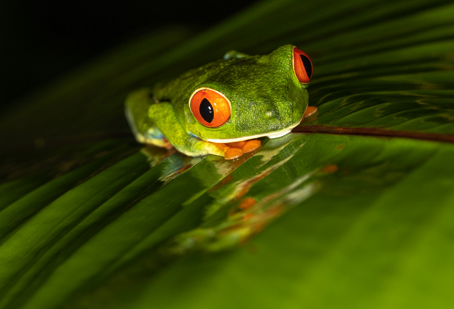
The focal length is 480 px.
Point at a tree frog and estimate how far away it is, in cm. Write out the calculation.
Location: (224, 104)
Endpoints: (130, 127), (307, 82)
Size in pixels = √((307 - 130)² + (127 - 82)²) = 183 px
Real size ≈ 3.5 cm
Depth = focal length × real size / size in pixels = 480 × 3.5 / 183 = 9.2 cm
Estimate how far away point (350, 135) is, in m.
0.074
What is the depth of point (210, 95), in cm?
8.8
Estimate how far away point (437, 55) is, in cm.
10.0
